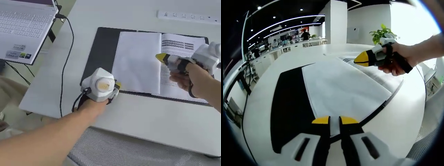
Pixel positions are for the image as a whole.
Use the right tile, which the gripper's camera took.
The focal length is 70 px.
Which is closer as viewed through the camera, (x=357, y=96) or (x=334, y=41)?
(x=357, y=96)

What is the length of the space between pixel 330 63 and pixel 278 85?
0.759ft

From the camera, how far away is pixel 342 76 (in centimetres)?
22.3

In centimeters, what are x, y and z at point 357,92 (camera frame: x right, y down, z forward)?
(5.5, 2.3, 16.7)

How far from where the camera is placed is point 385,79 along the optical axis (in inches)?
7.91

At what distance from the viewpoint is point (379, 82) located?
192 mm

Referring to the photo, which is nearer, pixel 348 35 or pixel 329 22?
pixel 329 22

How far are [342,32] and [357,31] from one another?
74.1cm

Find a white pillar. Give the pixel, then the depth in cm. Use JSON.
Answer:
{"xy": [335, 21], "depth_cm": 200.5}

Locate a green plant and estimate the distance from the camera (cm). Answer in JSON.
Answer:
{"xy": [382, 33], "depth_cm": 55.4}

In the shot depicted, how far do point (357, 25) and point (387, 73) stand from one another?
3.507 metres

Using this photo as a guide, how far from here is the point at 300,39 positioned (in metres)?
3.584

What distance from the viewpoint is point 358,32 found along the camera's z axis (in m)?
2.507

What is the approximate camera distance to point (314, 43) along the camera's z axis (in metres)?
3.615

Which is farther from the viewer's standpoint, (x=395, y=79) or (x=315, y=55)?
(x=315, y=55)

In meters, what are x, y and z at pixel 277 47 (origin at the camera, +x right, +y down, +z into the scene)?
(-4.136, -2.565, 3.577)

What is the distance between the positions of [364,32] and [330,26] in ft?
4.578

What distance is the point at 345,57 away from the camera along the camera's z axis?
0.360 metres

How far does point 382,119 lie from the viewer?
111mm
